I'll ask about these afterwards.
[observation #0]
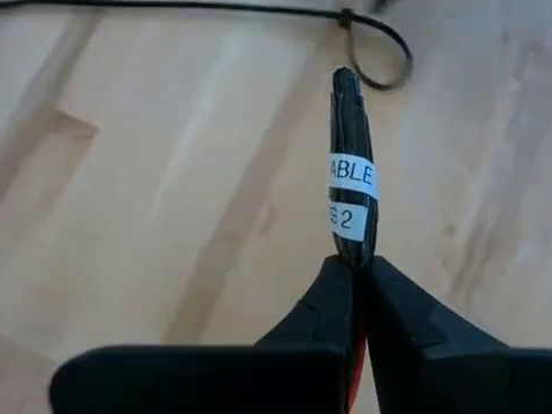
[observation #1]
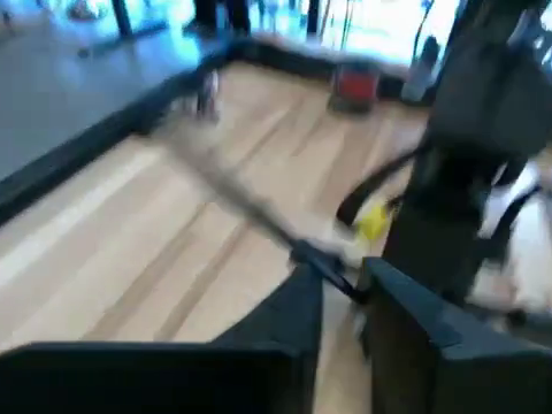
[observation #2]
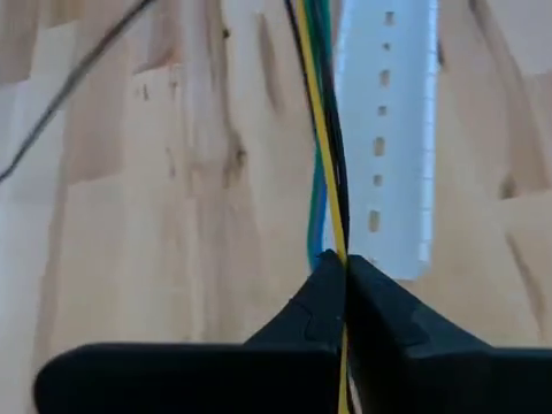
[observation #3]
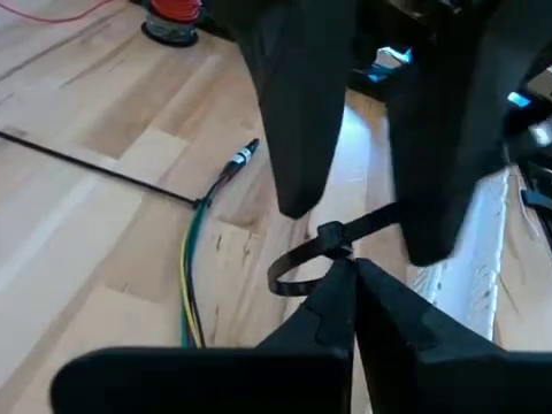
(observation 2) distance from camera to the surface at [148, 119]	26cm
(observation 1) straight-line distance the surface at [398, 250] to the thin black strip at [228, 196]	21cm
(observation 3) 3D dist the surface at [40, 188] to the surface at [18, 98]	11cm
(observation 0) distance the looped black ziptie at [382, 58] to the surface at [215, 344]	16cm
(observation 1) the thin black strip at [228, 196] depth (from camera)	38cm
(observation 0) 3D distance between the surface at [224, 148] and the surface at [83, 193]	7cm
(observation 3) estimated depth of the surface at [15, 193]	28cm
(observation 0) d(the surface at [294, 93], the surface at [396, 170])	6cm
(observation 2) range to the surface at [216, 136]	24cm
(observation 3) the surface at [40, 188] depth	29cm
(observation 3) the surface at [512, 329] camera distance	31cm
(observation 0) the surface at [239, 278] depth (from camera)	17cm
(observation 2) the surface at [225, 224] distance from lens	22cm
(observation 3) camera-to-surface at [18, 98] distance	34cm
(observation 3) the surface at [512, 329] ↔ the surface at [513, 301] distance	3cm
